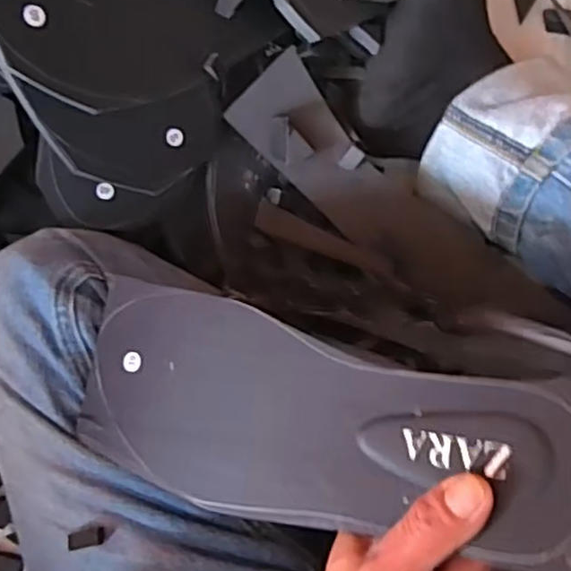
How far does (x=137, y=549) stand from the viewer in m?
0.383

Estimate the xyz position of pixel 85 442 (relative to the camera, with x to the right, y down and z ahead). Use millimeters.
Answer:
(-111, 87, 381)

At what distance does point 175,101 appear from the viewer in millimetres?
425

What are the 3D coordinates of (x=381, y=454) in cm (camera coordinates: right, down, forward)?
(4.2, 7.5, 30.5)

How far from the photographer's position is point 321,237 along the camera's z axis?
1.506 ft

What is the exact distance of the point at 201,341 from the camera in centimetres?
35.9

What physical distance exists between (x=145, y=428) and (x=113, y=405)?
24 millimetres

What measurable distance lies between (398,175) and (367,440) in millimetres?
246

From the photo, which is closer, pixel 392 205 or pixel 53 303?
pixel 53 303

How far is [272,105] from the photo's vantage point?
17.20 inches

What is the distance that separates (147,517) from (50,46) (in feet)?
0.867

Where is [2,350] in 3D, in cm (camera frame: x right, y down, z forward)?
(-16.1, 3.7, 38.9)

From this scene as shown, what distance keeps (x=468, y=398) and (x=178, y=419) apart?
0.151m

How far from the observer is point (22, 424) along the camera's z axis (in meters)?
0.388

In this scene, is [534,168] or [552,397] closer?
[552,397]

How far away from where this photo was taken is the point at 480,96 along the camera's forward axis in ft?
1.409

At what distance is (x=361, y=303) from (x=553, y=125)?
15.9 centimetres

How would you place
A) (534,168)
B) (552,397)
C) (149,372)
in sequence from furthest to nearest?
(534,168) → (149,372) → (552,397)

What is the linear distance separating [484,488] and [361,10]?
307 mm

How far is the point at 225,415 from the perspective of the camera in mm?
350

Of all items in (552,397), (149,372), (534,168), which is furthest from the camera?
(534,168)

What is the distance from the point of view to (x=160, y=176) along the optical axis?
1.432ft

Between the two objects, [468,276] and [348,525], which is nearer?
[348,525]
